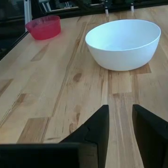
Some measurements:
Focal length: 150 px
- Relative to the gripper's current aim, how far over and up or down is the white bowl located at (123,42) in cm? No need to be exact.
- 3 cm right and 2 cm up
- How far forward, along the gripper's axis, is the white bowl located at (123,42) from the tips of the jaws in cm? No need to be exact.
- 32 cm
